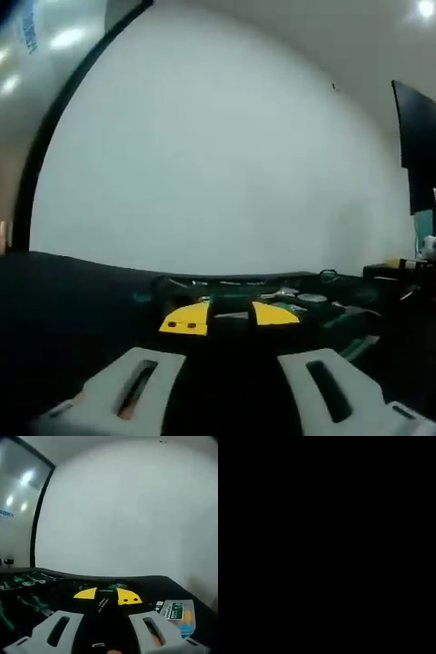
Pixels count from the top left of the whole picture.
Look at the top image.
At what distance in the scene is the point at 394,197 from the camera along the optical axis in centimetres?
147.6

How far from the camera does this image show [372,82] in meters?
1.059

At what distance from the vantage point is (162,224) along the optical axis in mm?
643

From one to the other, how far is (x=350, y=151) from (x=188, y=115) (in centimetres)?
117.7

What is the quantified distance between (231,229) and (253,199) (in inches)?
6.17

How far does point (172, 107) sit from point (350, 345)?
2.814ft

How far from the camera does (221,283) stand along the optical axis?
1.255 feet

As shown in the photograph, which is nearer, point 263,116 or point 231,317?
point 231,317

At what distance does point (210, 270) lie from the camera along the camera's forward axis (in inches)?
27.36

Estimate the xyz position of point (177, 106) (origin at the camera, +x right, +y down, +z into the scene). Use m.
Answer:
(-0.176, -0.456, 0.687)

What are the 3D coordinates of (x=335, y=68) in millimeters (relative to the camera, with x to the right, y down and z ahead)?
(1064, -1429, 1139)

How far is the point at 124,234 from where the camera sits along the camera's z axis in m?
0.591

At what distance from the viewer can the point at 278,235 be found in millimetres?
819

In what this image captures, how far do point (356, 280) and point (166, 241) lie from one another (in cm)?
61.7

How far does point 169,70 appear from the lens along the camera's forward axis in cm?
67.8

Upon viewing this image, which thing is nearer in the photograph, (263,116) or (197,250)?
(197,250)

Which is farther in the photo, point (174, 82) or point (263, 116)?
point (263, 116)
